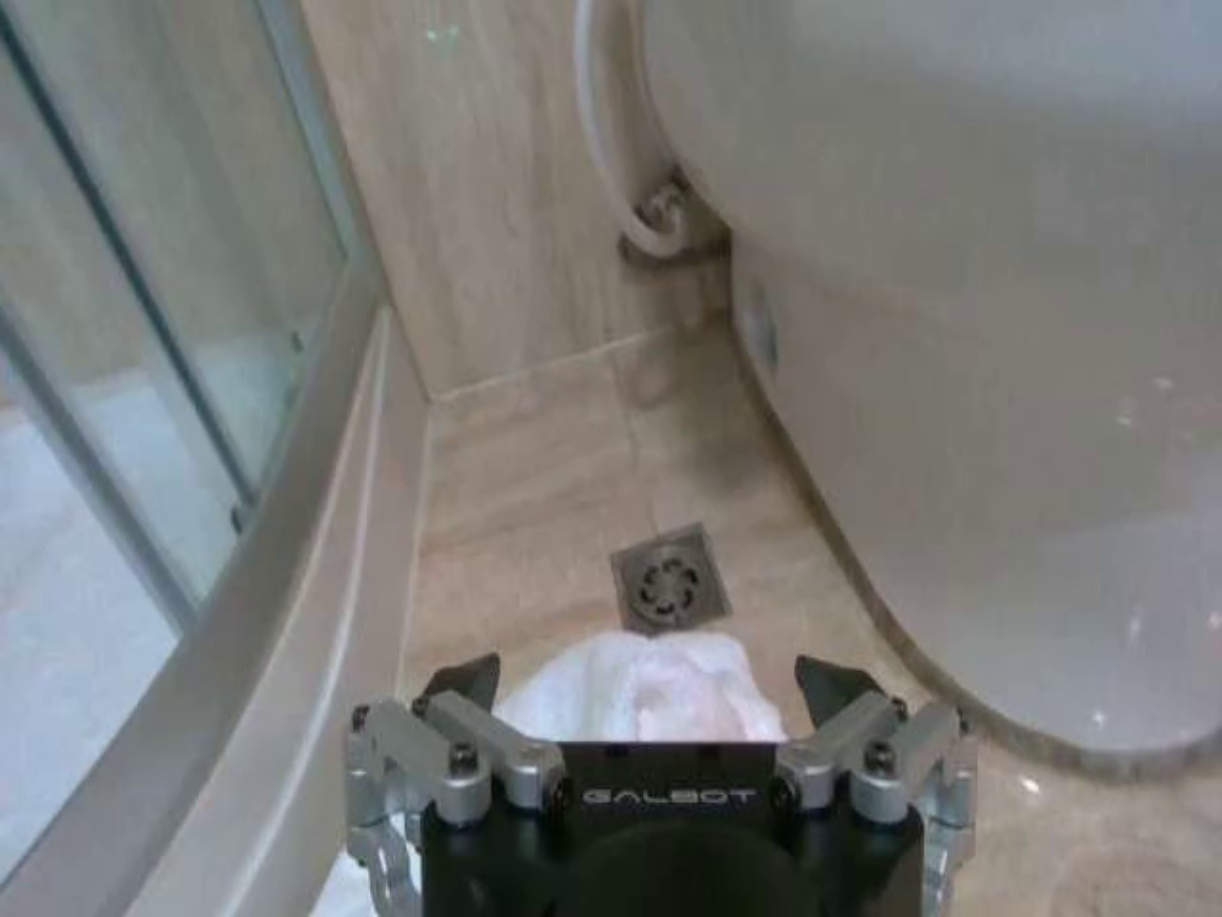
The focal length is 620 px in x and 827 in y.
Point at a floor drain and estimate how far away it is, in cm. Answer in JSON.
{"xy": [669, 577], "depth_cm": 55.7}
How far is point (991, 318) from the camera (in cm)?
28.2
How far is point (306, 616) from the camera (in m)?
0.475
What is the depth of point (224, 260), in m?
0.489
